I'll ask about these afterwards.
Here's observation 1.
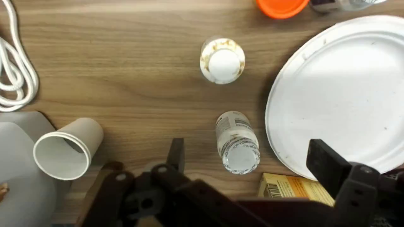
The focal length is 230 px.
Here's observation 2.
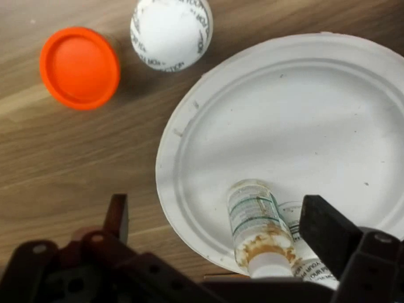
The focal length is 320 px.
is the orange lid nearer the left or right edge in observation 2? Left.
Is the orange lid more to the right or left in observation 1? Right.
